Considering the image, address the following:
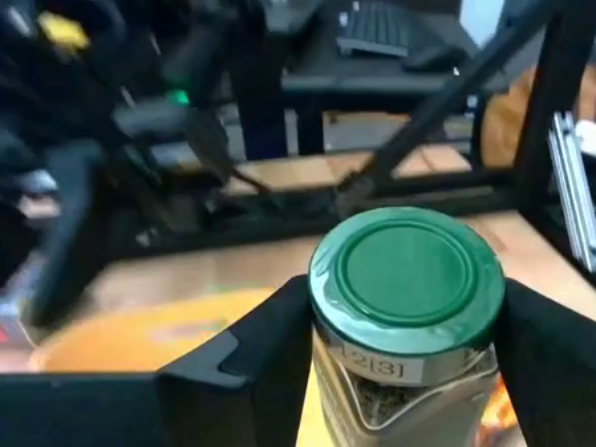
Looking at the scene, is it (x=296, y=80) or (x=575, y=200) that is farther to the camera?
(x=296, y=80)

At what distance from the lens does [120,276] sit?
16.02 inches

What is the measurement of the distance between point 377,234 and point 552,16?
0.360m

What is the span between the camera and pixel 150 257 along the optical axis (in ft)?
1.393

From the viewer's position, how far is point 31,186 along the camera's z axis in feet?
0.798

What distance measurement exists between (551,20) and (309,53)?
0.506 meters

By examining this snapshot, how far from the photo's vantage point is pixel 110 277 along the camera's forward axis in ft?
1.332

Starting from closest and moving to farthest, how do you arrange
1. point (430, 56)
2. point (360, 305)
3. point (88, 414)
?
point (88, 414)
point (360, 305)
point (430, 56)

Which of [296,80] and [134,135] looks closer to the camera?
[134,135]

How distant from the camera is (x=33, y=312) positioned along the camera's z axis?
7.58 inches

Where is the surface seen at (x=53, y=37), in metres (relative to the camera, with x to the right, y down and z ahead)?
(-0.109, -0.084, 0.207)

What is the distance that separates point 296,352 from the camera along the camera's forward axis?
8.6 cm

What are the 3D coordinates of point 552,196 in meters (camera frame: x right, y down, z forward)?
(0.277, -0.029, 0.435)

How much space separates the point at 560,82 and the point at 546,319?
38.5 cm

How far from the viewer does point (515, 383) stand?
0.276 ft

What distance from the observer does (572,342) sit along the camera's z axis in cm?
6.5

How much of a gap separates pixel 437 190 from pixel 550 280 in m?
0.160

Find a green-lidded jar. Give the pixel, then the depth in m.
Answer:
(406,279), 0.089 m

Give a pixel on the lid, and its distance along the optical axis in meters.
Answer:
(404, 368), 0.080 meters
